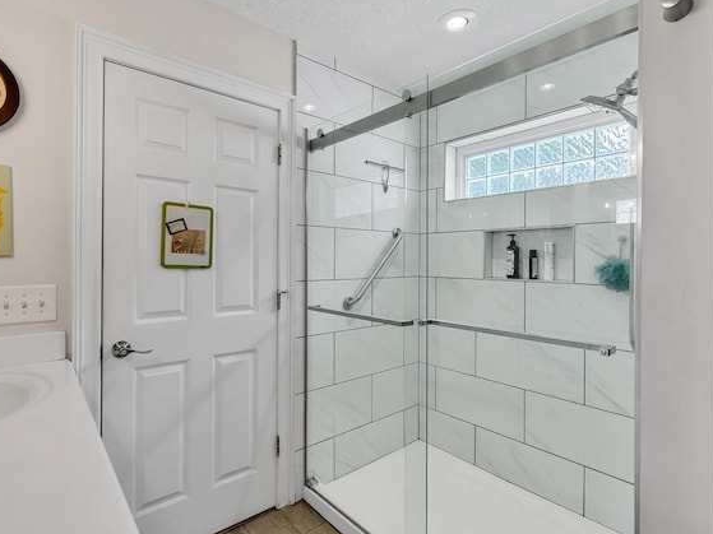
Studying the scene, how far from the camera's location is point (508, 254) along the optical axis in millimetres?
2095

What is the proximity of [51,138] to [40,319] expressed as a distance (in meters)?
0.62

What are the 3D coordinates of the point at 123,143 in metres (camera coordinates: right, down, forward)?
(-0.88, -0.47, 1.44)

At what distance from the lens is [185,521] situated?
1.60m

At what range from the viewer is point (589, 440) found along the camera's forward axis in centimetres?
179

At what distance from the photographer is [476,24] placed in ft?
6.01

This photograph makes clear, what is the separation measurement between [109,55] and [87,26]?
0.11 m

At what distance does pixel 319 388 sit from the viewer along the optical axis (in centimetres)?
200

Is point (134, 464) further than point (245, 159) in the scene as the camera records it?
No

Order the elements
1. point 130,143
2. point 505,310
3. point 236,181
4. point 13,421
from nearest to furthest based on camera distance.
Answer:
point 13,421, point 130,143, point 236,181, point 505,310

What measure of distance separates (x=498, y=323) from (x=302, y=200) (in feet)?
4.07

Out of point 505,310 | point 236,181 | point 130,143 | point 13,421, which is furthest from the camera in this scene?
point 505,310

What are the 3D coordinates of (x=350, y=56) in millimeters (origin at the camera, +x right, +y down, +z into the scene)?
(-35, -1129, 2066)

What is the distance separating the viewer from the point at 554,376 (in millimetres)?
1904

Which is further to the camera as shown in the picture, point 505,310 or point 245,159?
point 505,310

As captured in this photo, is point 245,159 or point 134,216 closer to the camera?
point 134,216

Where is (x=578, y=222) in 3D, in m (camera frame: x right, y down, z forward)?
(1.04, -0.21, 1.83)

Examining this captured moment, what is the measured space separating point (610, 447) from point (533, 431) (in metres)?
0.34

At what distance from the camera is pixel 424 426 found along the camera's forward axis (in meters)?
1.76

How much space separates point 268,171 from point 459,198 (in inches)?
44.7

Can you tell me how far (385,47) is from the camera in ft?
6.52

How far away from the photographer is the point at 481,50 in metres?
2.05

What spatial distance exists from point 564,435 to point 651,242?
1.66 meters
